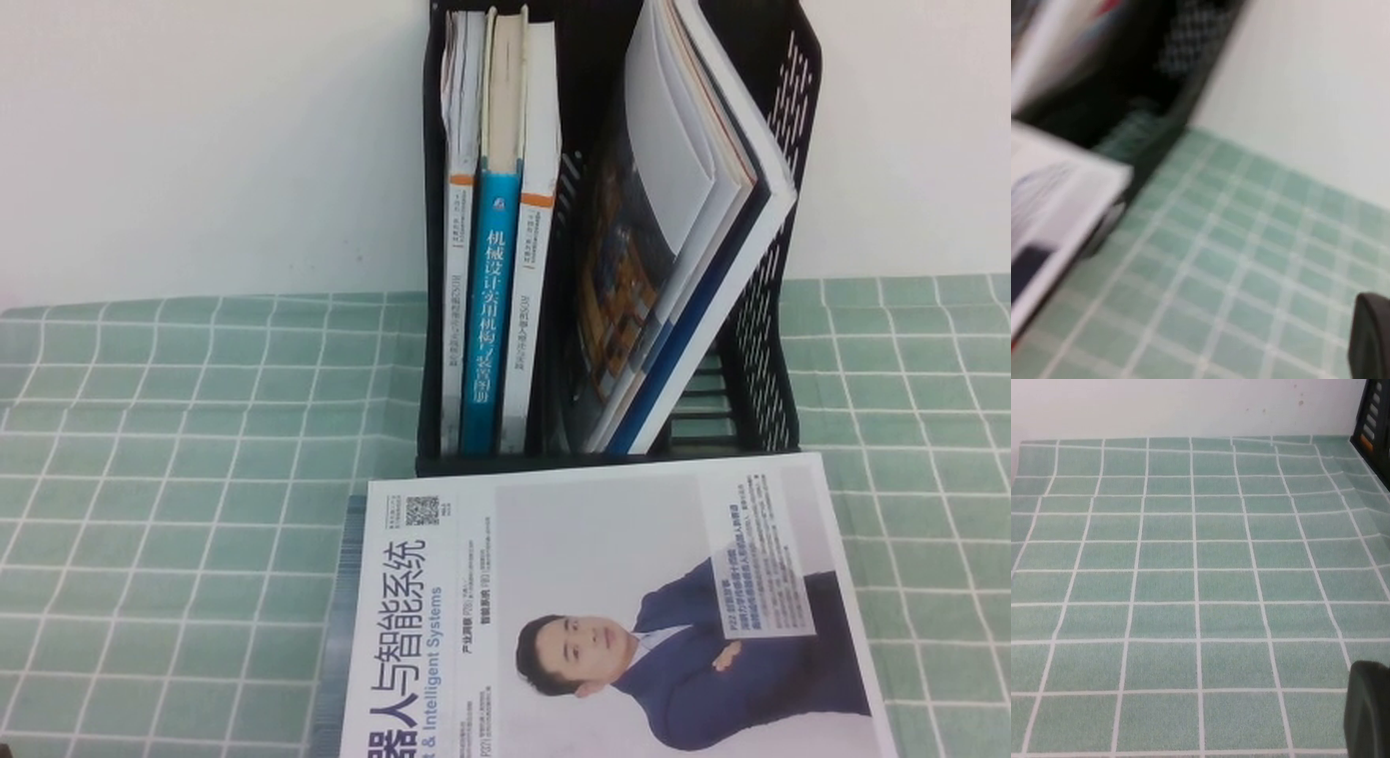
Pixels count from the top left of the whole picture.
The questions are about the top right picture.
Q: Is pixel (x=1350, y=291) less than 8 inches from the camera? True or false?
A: False
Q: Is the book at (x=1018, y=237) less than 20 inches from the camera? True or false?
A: True
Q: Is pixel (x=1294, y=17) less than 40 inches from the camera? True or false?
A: True
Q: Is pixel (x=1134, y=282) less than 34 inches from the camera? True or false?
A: True
